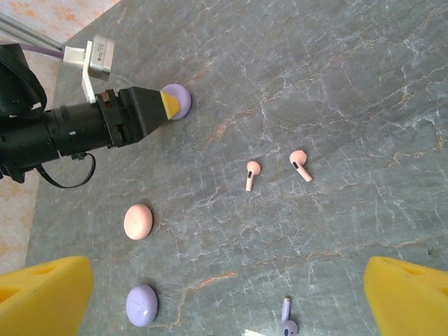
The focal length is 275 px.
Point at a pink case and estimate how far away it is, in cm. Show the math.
Position in the image: (138, 223)
Edges: (138, 204), (138, 239)
Span in the image = 239 - 204 = 35 px
Physical span ≈ 4.9 cm
Distance from the camera = focal length · physical span / span in the image = 275 · 4.9 / 35 = 38.5 cm
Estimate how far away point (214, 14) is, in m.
0.392
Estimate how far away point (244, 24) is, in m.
0.354
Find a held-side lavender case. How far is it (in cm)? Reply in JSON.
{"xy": [184, 101], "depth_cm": 37.0}
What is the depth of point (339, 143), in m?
0.255
